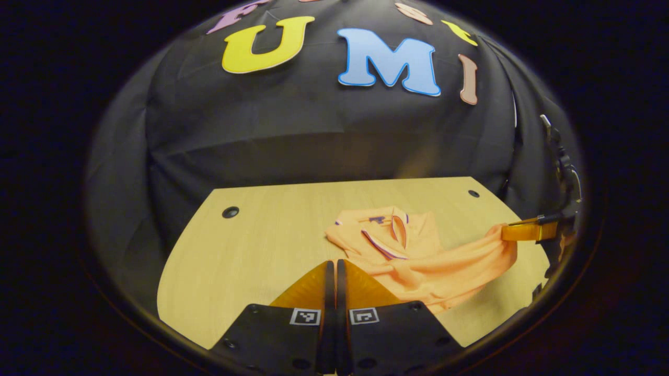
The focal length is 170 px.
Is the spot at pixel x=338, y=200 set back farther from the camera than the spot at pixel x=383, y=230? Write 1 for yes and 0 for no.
1
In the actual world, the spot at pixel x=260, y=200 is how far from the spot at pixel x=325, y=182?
around 23 cm
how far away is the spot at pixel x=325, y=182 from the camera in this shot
around 58 cm
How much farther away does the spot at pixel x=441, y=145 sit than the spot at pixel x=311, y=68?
around 14 cm
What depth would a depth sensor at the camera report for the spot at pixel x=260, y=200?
around 47 cm
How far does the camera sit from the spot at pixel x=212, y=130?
around 45 cm
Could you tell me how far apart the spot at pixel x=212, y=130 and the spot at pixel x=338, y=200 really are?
around 54 cm
